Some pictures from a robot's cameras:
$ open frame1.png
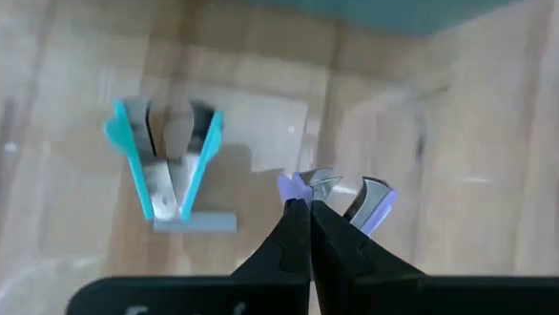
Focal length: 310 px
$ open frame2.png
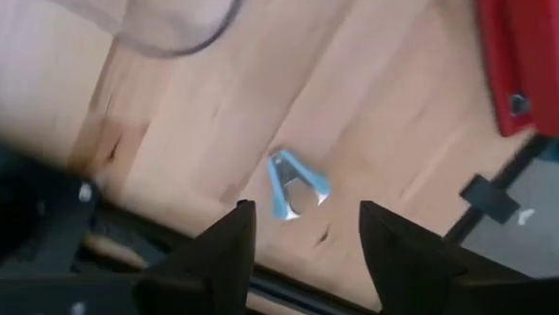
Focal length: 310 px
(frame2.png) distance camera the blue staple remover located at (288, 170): The image puts the blue staple remover located at (288, 170) at a depth of 0.250 m.
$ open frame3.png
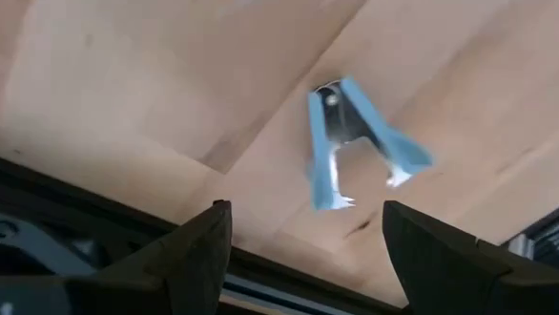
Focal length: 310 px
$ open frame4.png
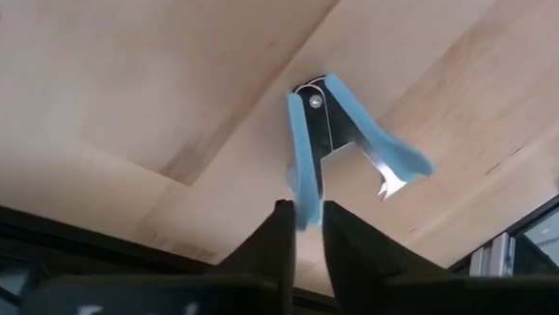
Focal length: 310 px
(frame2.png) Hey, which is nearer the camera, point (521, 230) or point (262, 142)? Of point (521, 230) and point (262, 142), the shallower in depth is point (262, 142).
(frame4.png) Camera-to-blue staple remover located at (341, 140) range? The blue staple remover located at (341, 140) sits 0.100 m from the camera.
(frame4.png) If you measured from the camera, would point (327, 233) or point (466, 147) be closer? Between point (466, 147) and point (327, 233), the nearer to the camera turns out to be point (327, 233).
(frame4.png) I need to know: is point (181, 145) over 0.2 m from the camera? No.
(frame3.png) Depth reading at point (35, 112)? The camera is separated from point (35, 112) by 0.109 m.
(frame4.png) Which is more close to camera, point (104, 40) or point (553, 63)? Between point (104, 40) and point (553, 63), the one more in the foreground is point (104, 40).
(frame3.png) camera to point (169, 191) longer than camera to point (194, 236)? Yes.
